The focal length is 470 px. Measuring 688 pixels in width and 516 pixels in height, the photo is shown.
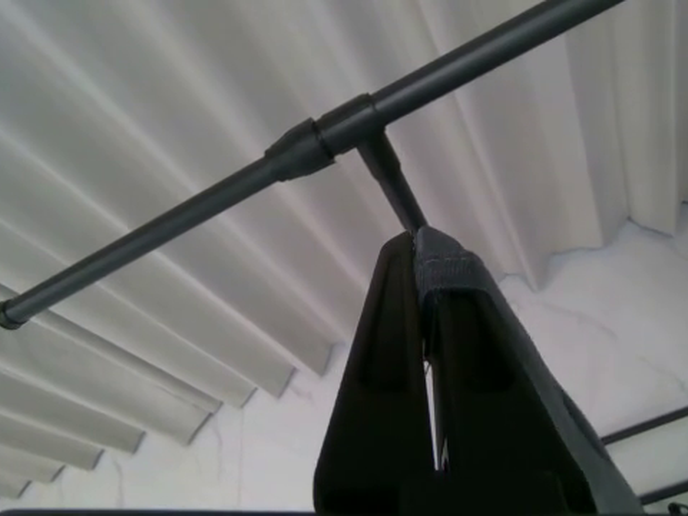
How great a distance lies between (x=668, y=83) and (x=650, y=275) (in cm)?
55.1

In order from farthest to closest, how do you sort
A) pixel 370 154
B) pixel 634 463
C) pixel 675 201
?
1. pixel 675 201
2. pixel 634 463
3. pixel 370 154

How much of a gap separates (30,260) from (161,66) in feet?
2.06

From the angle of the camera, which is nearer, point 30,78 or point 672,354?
point 30,78

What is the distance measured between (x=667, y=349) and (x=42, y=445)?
206.4 centimetres

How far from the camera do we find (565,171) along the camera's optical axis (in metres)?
1.17

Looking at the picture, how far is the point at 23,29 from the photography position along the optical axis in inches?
31.75

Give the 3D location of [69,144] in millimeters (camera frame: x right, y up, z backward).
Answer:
(-544, 227, -959)

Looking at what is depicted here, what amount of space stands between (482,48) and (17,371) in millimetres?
1537

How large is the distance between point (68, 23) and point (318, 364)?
3.798ft

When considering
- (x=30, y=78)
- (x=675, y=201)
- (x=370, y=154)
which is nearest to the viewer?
(x=370, y=154)

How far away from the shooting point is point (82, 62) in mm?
837

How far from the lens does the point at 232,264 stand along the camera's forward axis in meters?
1.27

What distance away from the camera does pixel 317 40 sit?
2.873 feet

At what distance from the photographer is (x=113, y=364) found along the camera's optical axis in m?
1.50

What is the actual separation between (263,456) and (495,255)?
987 millimetres

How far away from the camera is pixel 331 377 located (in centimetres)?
156.7

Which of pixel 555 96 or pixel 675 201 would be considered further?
pixel 675 201

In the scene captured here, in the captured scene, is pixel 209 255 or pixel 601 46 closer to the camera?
pixel 601 46

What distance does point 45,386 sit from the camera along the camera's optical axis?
1.43 m

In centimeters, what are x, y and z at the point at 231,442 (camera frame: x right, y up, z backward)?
(-38.5, -63.6, -162.3)

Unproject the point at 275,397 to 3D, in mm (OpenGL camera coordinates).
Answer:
(-233, -486, -1628)

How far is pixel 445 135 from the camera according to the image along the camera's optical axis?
41.62 inches
